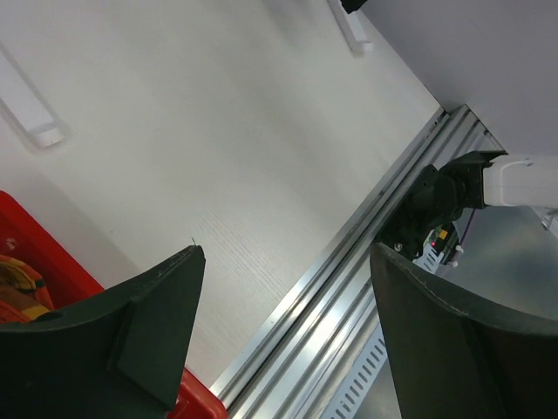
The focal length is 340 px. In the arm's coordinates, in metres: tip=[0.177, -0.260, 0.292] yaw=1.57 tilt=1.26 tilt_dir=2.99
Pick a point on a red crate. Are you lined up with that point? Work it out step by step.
Red crate: at (26, 242)
Where the gripper would land if it went straight down: (190, 304)
Gap right in the picture ≈ -0.149 m
Gap up in the picture ≈ 0.038 m
Picture right, in the arm's axes = (cos(yaw), sin(yaw)) = (cos(1.57), sin(1.57)) = (0.001, 1.000)
Picture up, in the arm's axes = (-sin(yaw), cos(yaw)) = (-1.000, 0.001)
Move = gap right × picture right + gap up × picture up = -0.149 × (0.001, 1.000) + 0.038 × (-1.000, 0.001) = (-0.038, -0.149) m
New position = tip + move = (0.177, -0.260) + (-0.038, -0.149) = (0.139, -0.409) m
Length of the move = √((-0.038)² + (-0.149)²) = 0.154 m
Lined up (within 0.02 m)? 0.154 ≥ 0.02, so no
